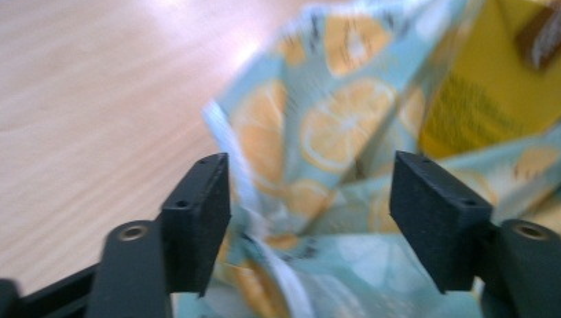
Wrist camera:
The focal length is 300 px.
Point (15, 87) farther than point (72, 159) by in cm? -> Roughly 5.4cm
Could you estimate how far point (296, 223) is from the camera in cm? -> Roughly 15.2cm
Who's closer to the camera, point (433, 223) or point (142, 176)? -> Point (433, 223)
Could you estimate how far point (160, 94) is from the camera in cm? -> Roughly 24.8cm
Find the depth of point (402, 203). (Unit: cm) -> Roughly 9.6cm
From point (142, 176), how far is point (402, 203) in cm? -> Roughly 16.9cm
Let me check the distance from point (433, 223) to point (72, 159). (Unit: cm) -> Roughly 23.4cm
Determine the distance from point (15, 87) to point (296, 223). (Unit: cm) -> Roughly 28.9cm
